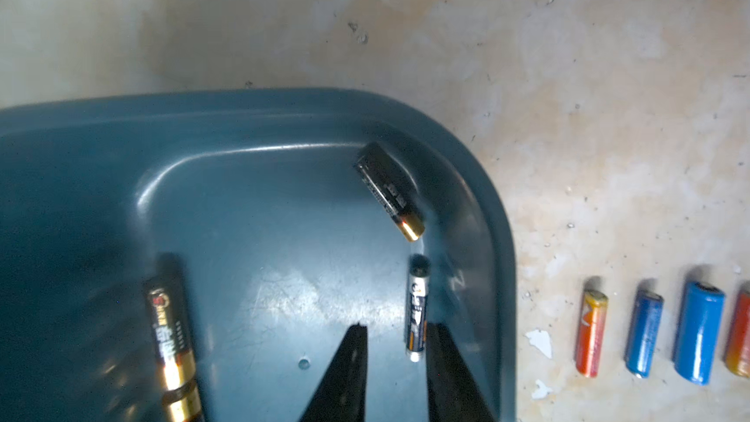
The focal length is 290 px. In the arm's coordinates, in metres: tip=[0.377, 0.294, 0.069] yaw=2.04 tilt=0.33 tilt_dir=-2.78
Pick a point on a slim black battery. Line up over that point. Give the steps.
Slim black battery: pixel (416, 311)
Going straight down, the gripper lands at: (380, 271)
Error right in the image ≈ 0.018 m
Error up in the image ≈ -0.020 m
Image right, in the arm's axes = (cos(yaw), sin(yaw)) = (cos(2.04), sin(2.04)) = (-0.452, 0.892)
Image up, in the arm's axes = (-sin(yaw), cos(yaw)) = (-0.892, -0.452)
Move = error right × image right + error up × image up = 0.018 × (-0.452, 0.892) + (-0.020) × (-0.892, -0.452) = (0.010, 0.025) m
New position = tip + move = (0.377, 0.294) + (0.010, 0.025) = (0.387, 0.319) m
Distance to move = √(0.010² + 0.025²) = 0.027 m
Already lined up (within 0.02 m)? 0.027 ≥ 0.02, so no
